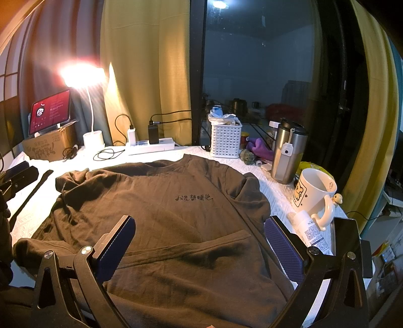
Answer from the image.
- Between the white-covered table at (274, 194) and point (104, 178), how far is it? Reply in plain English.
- Measured in 3D, the distance from point (104, 178) to the white-covered table at (274, 194) is 44.4 cm.
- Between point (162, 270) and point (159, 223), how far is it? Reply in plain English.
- Measured in 3D, the distance from point (159, 223) to point (162, 270) is 9.9 cm.
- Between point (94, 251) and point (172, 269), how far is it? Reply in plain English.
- Measured in 3D, the distance from point (172, 269) to point (94, 251) is 17.0 cm.
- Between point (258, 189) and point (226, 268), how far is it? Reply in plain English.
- Measured in 3D, the distance from point (226, 268) to point (258, 189) is 20.8 cm.
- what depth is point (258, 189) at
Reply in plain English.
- The range from the camera to point (258, 189) is 34.7 cm.
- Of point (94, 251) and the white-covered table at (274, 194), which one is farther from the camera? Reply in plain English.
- Of the two, the white-covered table at (274, 194) and point (94, 251), the farther is the white-covered table at (274, 194).
